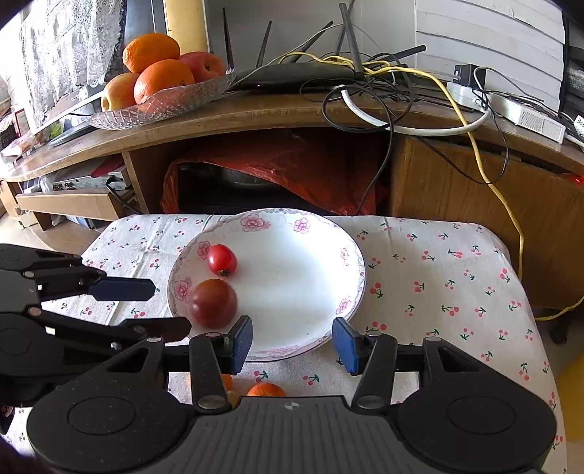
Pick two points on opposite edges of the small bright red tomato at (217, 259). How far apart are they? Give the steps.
Real size ≈ 3.0 cm
Edge pixels: (207, 258), (237, 262)
Size in pixels = √((237 - 207)² + (262 - 258)²) = 30 px
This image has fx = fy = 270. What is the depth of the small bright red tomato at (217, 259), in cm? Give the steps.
Distance from the camera = focal length · real size / size in pixels = 270 · 3.0 / 30 = 27.0 cm
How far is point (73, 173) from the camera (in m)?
0.44
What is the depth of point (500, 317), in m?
0.20
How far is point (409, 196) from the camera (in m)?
0.31
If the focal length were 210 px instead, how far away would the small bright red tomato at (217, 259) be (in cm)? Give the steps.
Distance from the camera = focal length · real size / size in pixels = 210 · 3.0 / 30 = 21.0 cm
